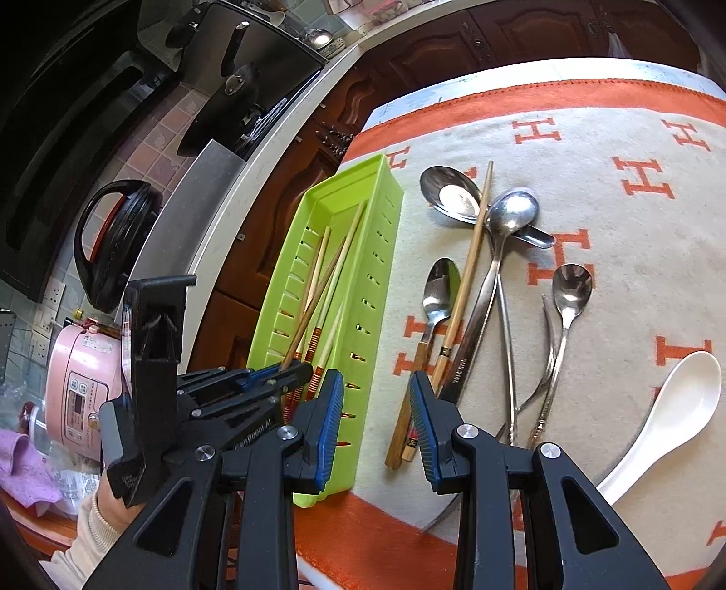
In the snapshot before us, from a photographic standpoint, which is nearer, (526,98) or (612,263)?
(612,263)

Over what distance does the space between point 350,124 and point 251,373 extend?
2.089 feet

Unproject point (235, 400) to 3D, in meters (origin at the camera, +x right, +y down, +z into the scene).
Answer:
(-0.088, 0.056, 0.153)

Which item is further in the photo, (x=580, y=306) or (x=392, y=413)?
(x=392, y=413)

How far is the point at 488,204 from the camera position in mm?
196

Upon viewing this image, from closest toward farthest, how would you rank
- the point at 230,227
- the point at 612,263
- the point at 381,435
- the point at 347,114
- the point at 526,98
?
the point at 612,263, the point at 381,435, the point at 526,98, the point at 230,227, the point at 347,114

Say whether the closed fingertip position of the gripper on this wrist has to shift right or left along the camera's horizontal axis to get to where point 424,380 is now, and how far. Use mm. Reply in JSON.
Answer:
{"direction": "right", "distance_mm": 20}

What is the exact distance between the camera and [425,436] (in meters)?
0.083

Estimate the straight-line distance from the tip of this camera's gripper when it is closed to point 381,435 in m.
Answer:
0.074

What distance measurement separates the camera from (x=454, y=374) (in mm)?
165

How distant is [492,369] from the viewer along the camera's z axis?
6.16 inches

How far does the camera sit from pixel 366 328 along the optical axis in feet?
0.673

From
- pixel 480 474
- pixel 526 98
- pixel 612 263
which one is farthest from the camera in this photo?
pixel 526 98

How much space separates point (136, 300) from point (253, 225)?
37.2 cm

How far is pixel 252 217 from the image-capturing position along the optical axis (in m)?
0.412

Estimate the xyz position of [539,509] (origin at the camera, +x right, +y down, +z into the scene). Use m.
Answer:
(0.045, 0.054, 0.052)

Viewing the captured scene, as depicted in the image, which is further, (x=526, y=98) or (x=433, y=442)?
(x=526, y=98)

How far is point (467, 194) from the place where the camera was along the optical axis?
20.3 cm

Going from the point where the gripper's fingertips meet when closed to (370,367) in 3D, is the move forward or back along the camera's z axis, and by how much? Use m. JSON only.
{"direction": "forward", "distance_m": 0.077}

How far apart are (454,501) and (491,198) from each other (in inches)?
8.76

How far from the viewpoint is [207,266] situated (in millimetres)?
345

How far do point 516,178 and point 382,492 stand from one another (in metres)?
0.263

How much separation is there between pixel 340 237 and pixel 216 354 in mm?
267

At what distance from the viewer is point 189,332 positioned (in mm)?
326

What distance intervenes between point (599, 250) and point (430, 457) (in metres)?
0.164

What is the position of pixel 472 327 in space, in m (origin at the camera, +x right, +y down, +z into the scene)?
(0.061, 0.010, 0.168)

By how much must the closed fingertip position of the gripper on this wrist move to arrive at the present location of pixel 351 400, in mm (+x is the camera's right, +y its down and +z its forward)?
(-18, 24, 57)
